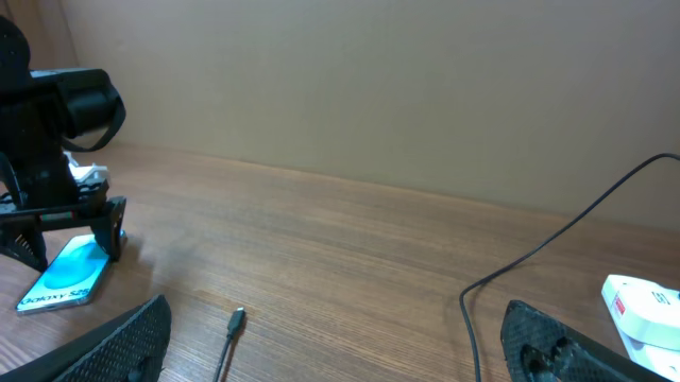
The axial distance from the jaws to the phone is 21.9 cm.
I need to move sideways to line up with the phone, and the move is 29.6 cm left.
